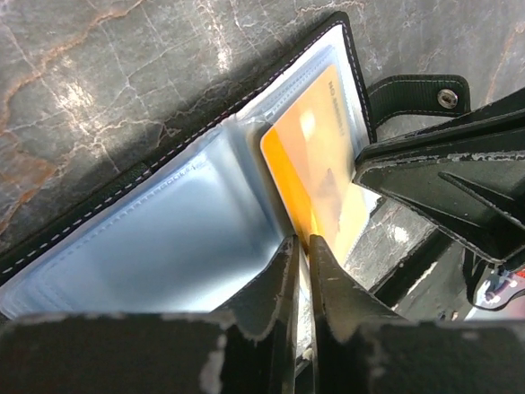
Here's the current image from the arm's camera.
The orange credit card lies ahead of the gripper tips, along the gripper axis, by 29 millimetres.
